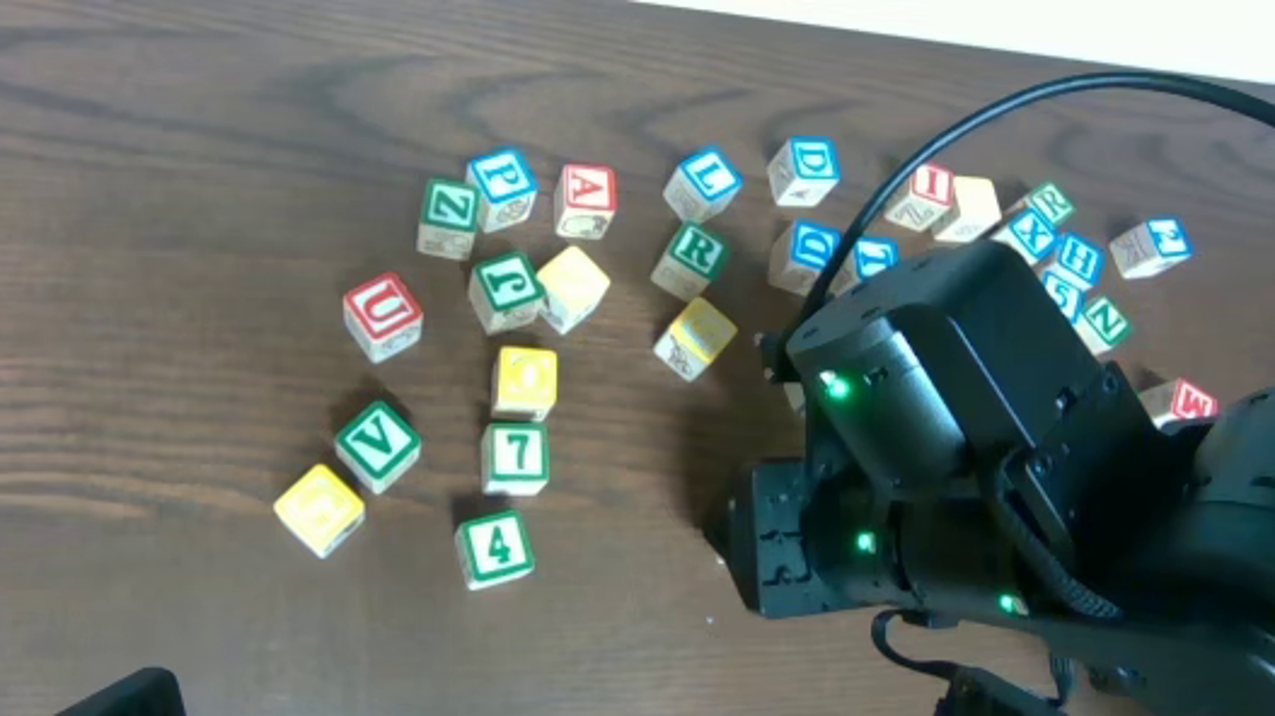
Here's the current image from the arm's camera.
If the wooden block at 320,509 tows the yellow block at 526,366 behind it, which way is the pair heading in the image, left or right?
left
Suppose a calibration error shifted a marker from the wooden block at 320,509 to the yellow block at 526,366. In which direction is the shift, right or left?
right
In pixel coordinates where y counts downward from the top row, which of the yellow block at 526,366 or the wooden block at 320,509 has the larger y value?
the wooden block
